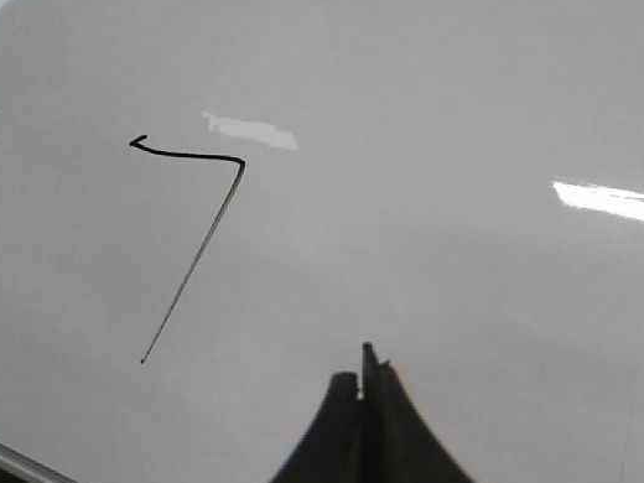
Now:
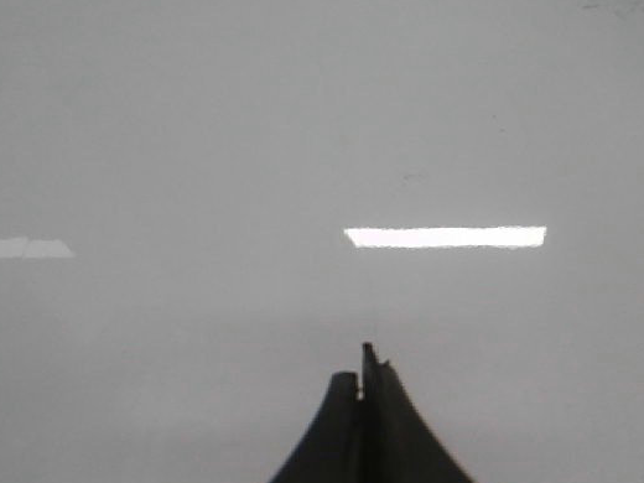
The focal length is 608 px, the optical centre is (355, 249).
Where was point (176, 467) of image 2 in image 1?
out of view
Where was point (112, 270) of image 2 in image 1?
[394, 313]
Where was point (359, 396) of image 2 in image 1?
on the gripper
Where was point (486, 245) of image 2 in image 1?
out of view
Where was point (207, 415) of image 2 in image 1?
hidden
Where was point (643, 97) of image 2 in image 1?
out of view
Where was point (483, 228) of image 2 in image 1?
out of view
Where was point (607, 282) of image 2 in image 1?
out of view
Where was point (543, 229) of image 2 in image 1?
out of view
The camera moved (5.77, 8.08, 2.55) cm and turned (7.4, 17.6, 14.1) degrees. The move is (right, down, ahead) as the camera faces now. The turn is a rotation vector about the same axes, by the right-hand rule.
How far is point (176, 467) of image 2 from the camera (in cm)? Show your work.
In image 1: out of view, so can't triangulate
Depth ≈ 30.6 cm
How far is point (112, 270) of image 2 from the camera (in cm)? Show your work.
In image 1: (394, 313)
Lens distortion: small
Without the rotation = (394, 313) rotated by (-7.4, -17.6, -14.1) degrees = (230, 408)
Shift in y = 408 - 270 = 138 px
Pixels from centre = 408 - 249 = 159 px
Depth = (focal length · move down - pixels from centre · move ahead) / shift = (608 · 8.08 - 159 · 2.55) / 138 = (4912.64 - 405.45) / 138 = 4507.19 / 138 = 32.7 cm
